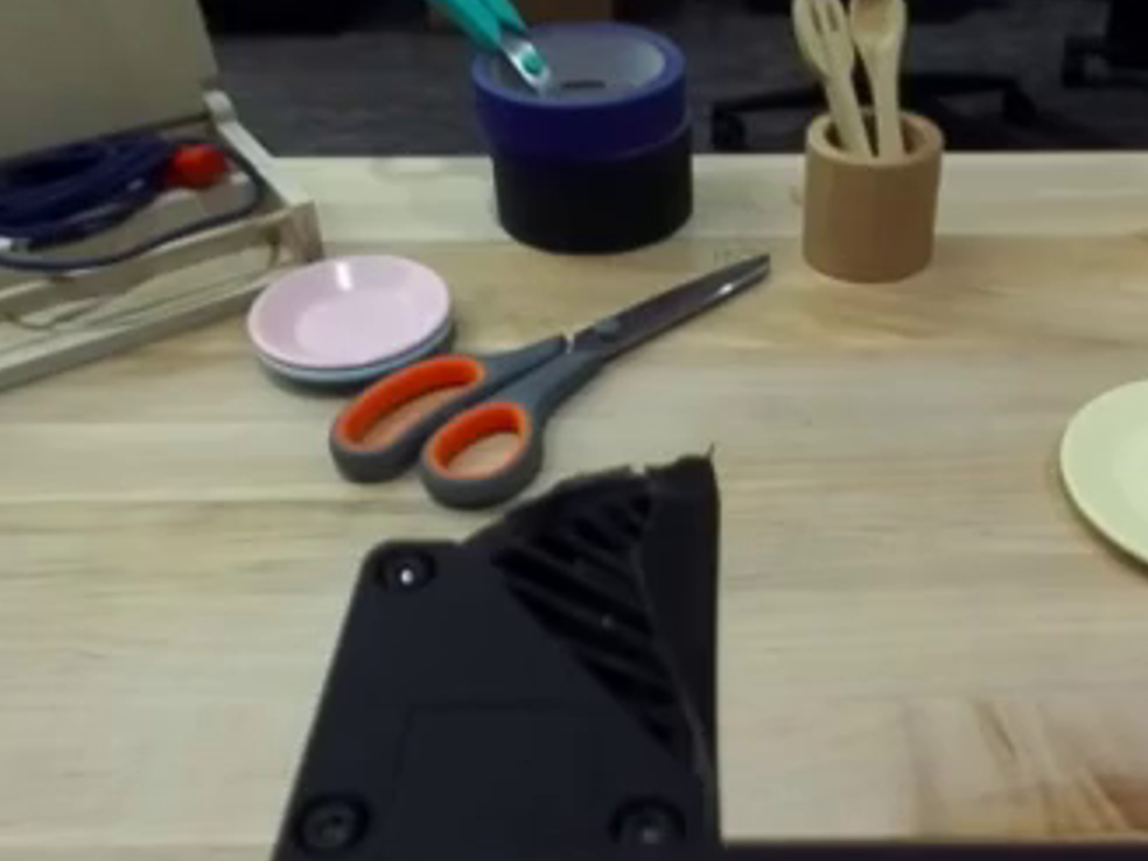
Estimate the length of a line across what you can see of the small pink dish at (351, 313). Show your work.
Physical size ≈ 8.1 cm
Edges: (250, 313), (449, 313)
Size in pixels = 449 − 250 = 199 px
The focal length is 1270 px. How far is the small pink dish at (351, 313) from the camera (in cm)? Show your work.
Distance = focal length × physical size ÷ size in pixels = 1270 × 8.1 ÷ 199 = 51.7 cm
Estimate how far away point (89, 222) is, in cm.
52.5
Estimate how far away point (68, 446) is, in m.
0.471
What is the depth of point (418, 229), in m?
0.599
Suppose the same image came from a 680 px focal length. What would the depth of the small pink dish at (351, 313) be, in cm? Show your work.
Distance = focal length × physical size ÷ size in pixels = 680 × 8.1 ÷ 199 = 27.7 cm
